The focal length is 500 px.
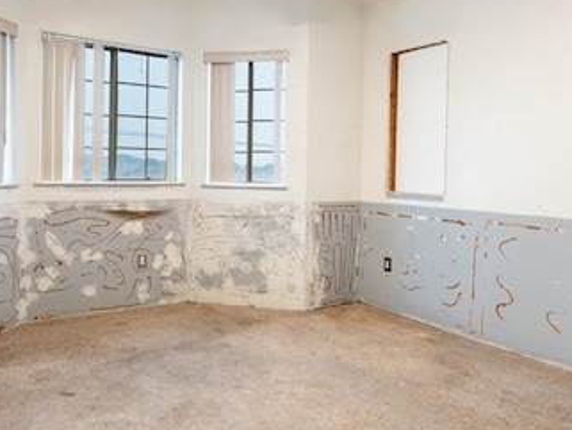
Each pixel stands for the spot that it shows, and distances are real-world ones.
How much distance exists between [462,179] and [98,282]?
3042mm

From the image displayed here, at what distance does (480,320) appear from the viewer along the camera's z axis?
12.1ft

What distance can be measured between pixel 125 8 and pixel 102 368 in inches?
112

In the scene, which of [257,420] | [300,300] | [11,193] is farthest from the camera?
[300,300]

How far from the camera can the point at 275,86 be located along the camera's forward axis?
4.39 m

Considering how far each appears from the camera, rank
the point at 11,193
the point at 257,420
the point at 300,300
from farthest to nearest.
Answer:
the point at 300,300, the point at 11,193, the point at 257,420

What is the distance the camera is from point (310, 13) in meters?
4.13

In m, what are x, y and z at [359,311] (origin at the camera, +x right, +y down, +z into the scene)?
(0.63, 0.82, 4.44)

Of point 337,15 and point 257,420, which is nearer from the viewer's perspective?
point 257,420

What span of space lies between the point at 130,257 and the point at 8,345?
1.15 meters

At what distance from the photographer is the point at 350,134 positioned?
4.53 metres

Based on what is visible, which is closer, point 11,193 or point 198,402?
point 198,402

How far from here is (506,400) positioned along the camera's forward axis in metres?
2.78

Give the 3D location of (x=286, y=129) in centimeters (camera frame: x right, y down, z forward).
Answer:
(0, -77, 432)

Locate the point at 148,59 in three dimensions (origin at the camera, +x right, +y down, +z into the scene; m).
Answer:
(-1.23, -1.40, 4.31)

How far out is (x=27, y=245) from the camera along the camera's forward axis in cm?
385

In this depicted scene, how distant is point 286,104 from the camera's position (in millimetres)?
4300

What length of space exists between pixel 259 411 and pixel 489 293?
194 cm

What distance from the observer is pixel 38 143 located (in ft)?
12.6

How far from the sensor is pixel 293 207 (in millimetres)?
4329

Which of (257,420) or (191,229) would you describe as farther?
(191,229)

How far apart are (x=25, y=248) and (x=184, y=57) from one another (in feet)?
6.85

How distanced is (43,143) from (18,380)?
6.05ft
